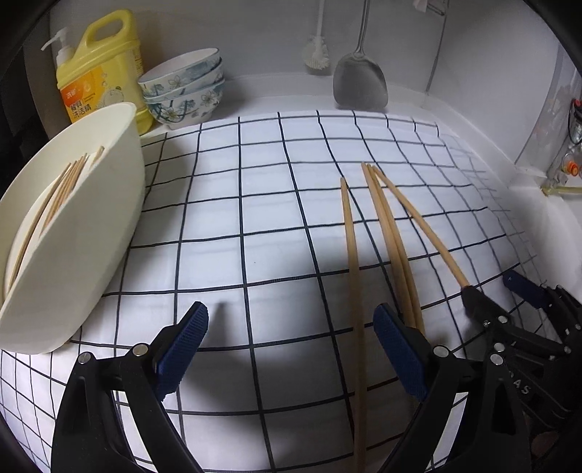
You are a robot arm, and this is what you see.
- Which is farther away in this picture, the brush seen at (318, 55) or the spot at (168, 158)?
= brush seen at (318, 55)
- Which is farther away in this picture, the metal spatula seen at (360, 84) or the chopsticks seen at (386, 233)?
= metal spatula
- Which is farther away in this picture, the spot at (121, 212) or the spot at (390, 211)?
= spot at (390, 211)
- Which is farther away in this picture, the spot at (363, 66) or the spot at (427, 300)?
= spot at (363, 66)
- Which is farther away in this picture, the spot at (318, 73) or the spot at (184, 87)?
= spot at (318, 73)
